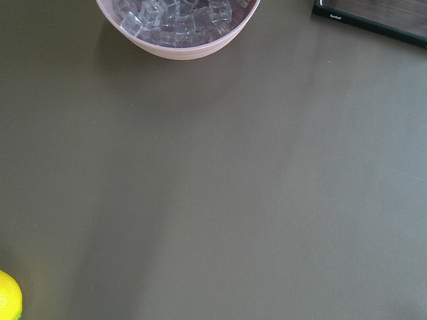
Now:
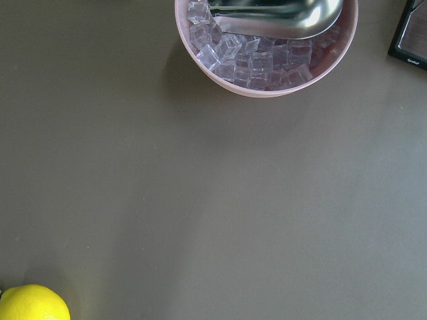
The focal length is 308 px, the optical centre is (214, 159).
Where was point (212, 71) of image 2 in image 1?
[137, 36]
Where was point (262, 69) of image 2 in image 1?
[187, 33]
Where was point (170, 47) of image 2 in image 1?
[101, 23]
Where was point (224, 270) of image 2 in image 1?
[173, 232]
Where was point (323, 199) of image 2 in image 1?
[263, 154]
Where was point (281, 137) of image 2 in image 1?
[217, 99]
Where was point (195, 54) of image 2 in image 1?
[118, 23]
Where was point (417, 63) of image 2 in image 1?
[339, 17]
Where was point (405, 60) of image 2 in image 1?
[328, 16]
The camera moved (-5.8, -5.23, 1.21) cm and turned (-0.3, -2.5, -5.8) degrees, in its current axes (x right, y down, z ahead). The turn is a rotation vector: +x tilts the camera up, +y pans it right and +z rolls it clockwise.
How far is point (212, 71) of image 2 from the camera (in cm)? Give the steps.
Same point in image 1: (137, 36)
Lens distortion: small
With the camera's turn undone = (137, 36) rotated by (0.3, 2.5, 5.8) degrees = (164, 29)
Disparity in x = 164 - 212 = -48 px
Pixels from centre = 164 - 214 = -50 px
Depth = (focal length * move right - pixels from centre * move ahead) / disparity = (308 * (-5.8) - (-50) * 1.21) / (-48) = (-1786.4 - (-60.5)) / (-48) = -1725.9 / (-48) = 36.0 cm
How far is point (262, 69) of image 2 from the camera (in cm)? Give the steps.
Same point in image 1: (187, 33)
Lens distortion: small
With the camera's turn undone = (187, 33) rotated by (0.3, 2.5, 5.8) degrees = (213, 30)
Disparity in x = 213 - 262 = -49 px
Pixels from centre = 213 - 214 = -1 px
Depth = (focal length * move right - pixels from centre * move ahead) / disparity = (308 * (-5.8) - (-1) * 1.21) / (-49) = (-1786.4 - (-1.21)) / (-49) = -1785.19 / (-49) = 36.4 cm
